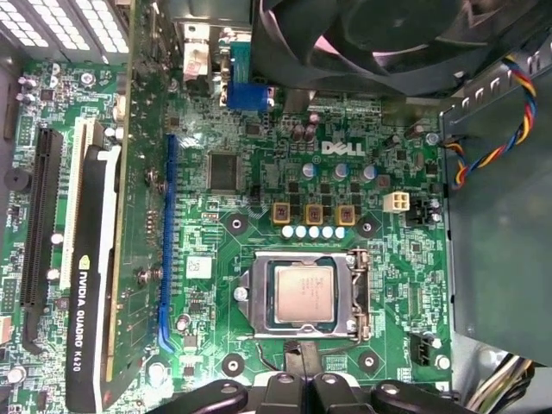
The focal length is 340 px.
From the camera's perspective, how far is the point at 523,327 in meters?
0.158

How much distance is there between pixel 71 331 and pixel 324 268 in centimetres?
12.1

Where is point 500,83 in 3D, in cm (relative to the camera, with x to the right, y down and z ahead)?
(11.6, -6.6, 17.5)

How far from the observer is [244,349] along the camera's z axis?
0.597 ft

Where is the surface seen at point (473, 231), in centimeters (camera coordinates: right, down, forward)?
(11.3, 1.2, 19.5)

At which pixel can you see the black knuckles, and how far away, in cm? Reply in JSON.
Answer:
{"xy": [341, 398], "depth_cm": 9.2}

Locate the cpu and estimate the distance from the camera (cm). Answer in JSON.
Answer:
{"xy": [304, 294], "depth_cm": 18.4}

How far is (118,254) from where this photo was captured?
111 millimetres

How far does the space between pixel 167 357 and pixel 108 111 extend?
0.137 m

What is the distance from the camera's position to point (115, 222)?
0.376 ft

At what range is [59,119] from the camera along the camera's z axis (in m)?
0.184

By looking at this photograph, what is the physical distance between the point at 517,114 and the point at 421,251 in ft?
0.283

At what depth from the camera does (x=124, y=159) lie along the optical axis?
11.5cm

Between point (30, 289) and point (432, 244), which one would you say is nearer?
point (30, 289)

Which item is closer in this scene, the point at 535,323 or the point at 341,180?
the point at 535,323

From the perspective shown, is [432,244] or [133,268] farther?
[432,244]

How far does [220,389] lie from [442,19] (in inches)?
5.10

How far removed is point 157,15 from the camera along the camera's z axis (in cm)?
15.0

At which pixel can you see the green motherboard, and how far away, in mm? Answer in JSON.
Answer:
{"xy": [260, 242], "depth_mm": 190}

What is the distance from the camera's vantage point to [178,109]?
0.193 metres

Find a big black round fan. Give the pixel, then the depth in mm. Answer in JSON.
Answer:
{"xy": [379, 44], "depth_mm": 118}
